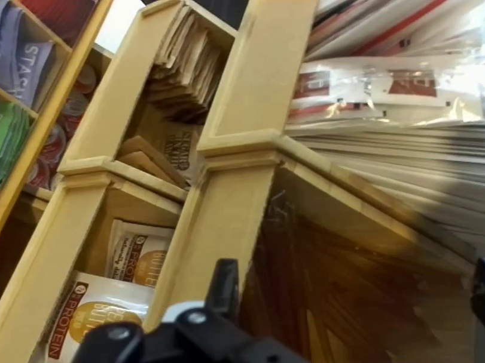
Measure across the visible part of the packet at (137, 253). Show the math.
True size ≈ 4.3 cm
Edges: (133, 281), (143, 225)
Size in the image = √((143 - 133)² + (281 - 225)²) = 57 px
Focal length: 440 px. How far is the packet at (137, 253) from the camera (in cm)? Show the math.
Distance = focal length × true size / size in the image = 440 × 4.3 / 57 = 33.2 cm
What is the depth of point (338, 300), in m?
0.266
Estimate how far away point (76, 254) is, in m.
0.264
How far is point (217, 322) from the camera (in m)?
0.113
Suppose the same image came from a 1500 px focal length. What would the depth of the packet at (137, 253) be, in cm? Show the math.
Distance = focal length × true size / size in the image = 1500 × 4.3 / 57 = 113.2 cm
